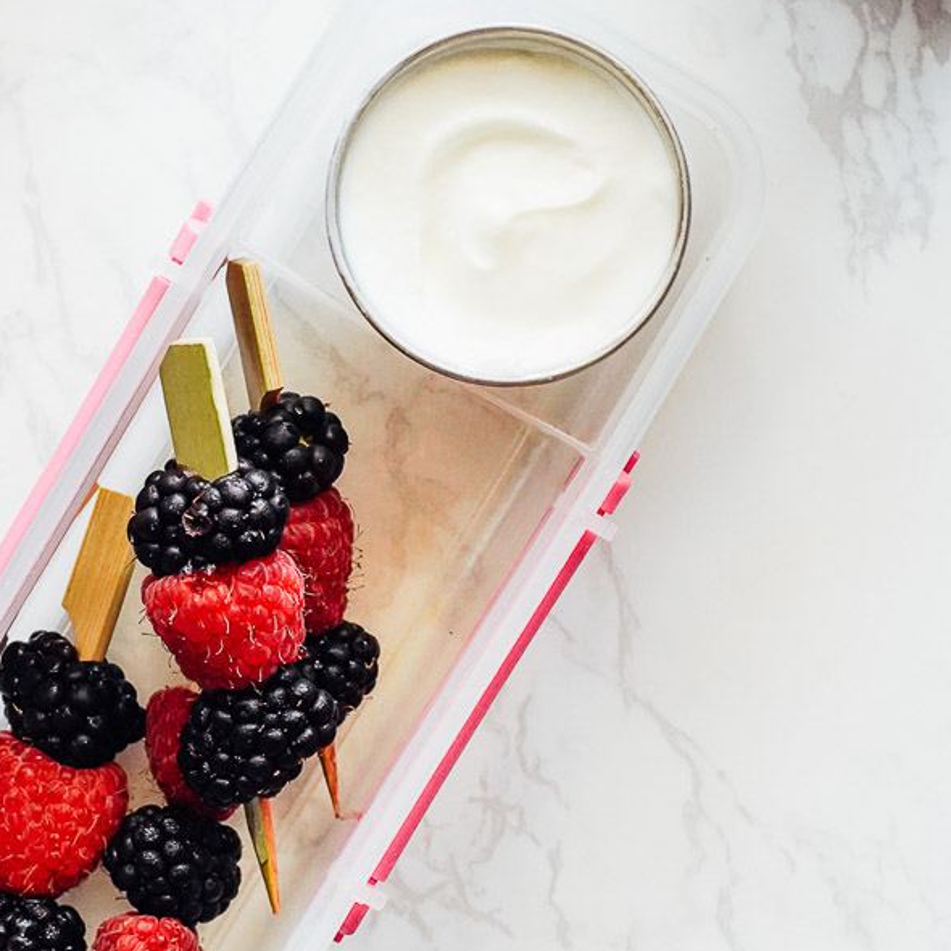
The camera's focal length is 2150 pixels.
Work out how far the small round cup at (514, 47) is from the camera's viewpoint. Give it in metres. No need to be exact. approximately 0.34 m
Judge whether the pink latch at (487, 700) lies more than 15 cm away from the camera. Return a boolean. true
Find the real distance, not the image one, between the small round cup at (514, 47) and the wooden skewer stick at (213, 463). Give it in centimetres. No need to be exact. approximately 8 cm
